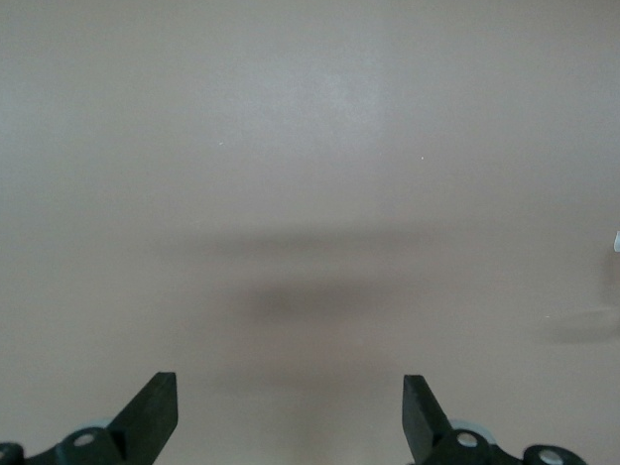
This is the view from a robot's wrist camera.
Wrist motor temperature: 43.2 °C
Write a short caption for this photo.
Two dark gripper fingers hover over a plain, smooth greyish-beige surface.
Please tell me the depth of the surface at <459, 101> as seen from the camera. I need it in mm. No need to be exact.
513
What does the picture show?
It shows a mostly bare greyish-beige surface with soft shadows, two black gripper fingers at the bottom, and a small bit of something pale at the right edge.
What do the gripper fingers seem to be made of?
They look like black plastic or dark-coated metal.
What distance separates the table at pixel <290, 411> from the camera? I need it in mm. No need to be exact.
602
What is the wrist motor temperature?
The wrist motor temperature is 43.2 °C.
